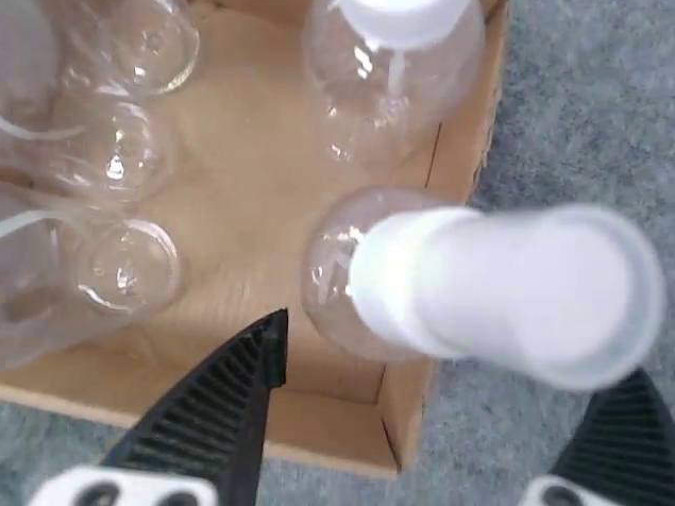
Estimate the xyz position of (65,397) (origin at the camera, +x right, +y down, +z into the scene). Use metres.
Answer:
(-0.076, 0.040, 0.136)

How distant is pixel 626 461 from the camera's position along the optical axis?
8.0 centimetres

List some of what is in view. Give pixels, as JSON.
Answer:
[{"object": "capped bottle", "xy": [496, 289]}]

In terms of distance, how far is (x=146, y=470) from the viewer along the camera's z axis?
0.08 m

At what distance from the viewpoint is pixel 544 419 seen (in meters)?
0.20

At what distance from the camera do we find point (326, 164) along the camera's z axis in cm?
19.8

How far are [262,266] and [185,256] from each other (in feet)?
0.10

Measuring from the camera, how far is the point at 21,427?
7.37 inches

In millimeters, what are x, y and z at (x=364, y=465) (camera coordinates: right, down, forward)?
(8, 60, 136)

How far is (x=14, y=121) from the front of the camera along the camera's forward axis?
0.638 feet

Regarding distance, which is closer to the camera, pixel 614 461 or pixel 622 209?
pixel 614 461

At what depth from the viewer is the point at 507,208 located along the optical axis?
0.20m

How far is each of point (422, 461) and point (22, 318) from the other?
16.5 cm

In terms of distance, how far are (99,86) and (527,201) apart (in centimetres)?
18.2

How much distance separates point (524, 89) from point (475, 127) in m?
0.07

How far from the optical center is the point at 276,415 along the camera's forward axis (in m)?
0.16

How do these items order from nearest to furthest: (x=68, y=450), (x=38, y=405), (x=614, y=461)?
(x=614, y=461), (x=38, y=405), (x=68, y=450)
